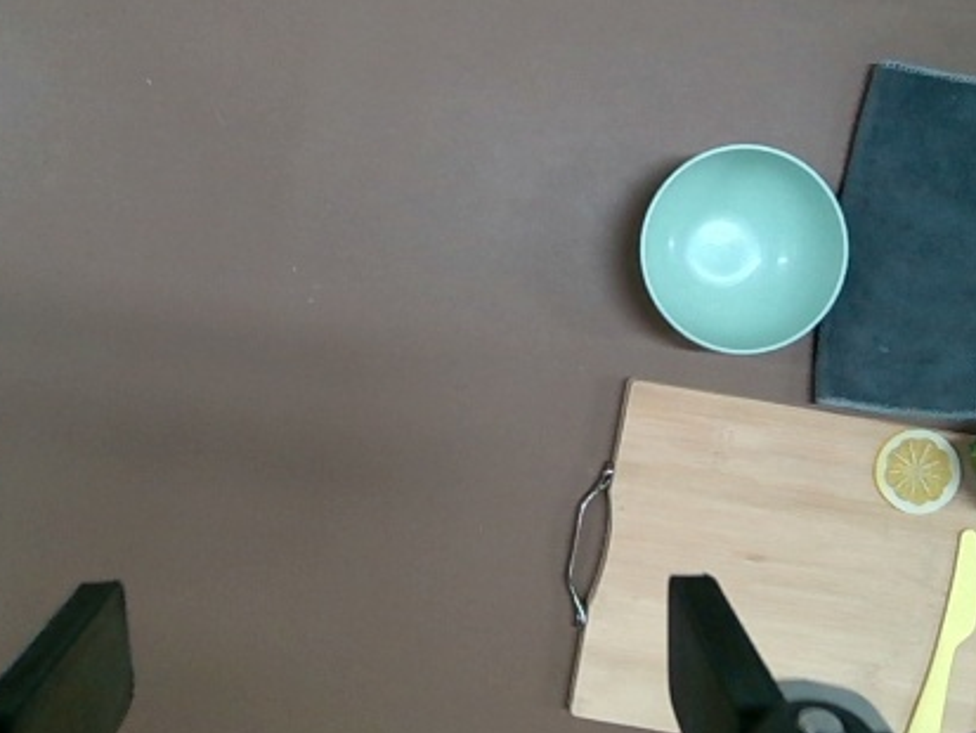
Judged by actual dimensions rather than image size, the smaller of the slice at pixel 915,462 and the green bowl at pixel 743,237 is the slice.
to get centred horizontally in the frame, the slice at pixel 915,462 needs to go left.
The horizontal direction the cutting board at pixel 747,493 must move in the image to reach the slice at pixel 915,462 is right.
